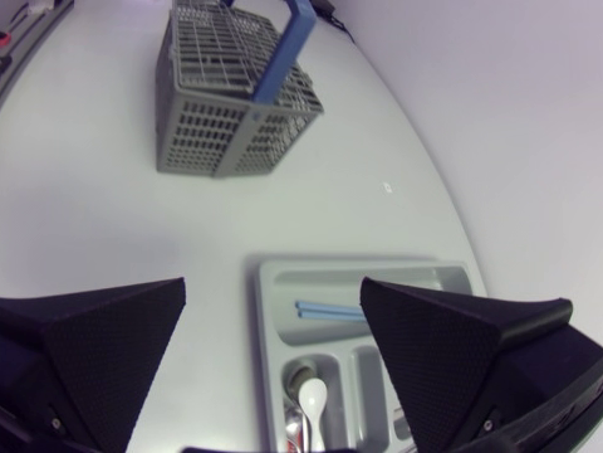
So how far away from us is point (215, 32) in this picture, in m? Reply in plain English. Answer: In camera coordinates, point (215, 32) has a depth of 0.250 m.
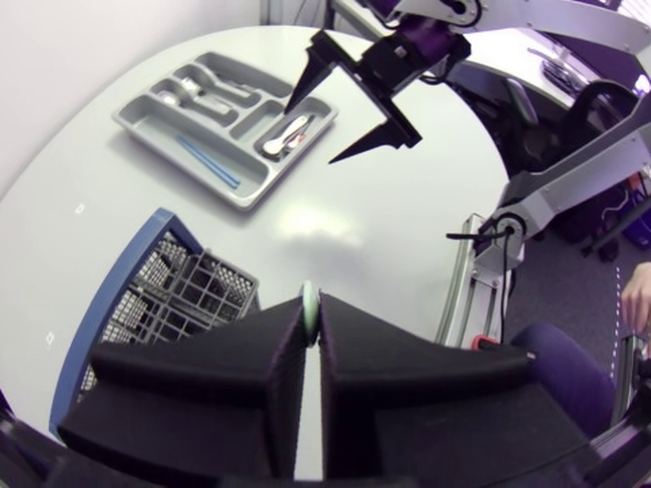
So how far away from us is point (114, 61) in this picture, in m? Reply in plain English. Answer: In camera coordinates, point (114, 61) has a depth of 0.551 m.
